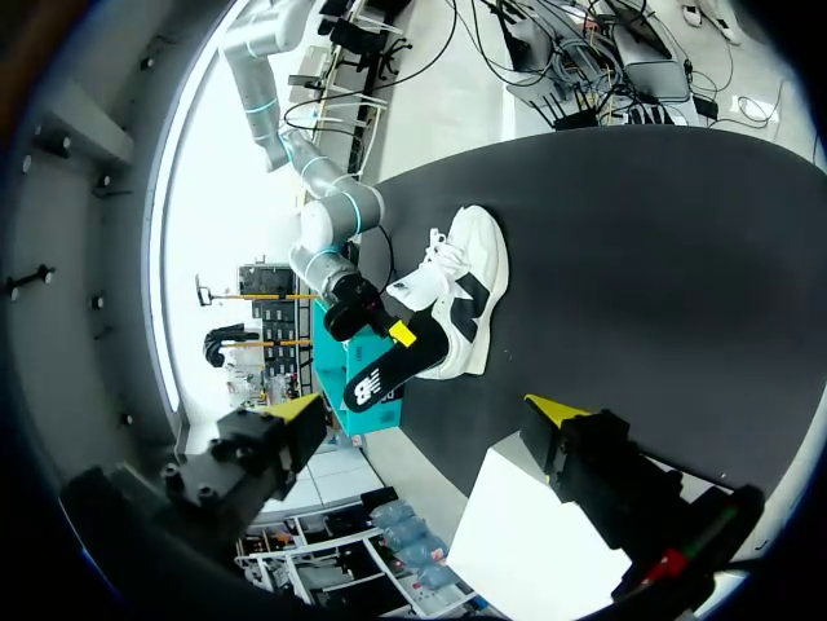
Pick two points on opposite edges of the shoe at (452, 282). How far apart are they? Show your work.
True size ~ 25.1 cm
Endpoints: (433, 229), (483, 371)
Size in the image = sqrt((483 - 433)**2 + (371 - 229)**2) = 151 px
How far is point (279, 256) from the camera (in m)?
2.94
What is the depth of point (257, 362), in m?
3.04
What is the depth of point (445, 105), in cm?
170.2
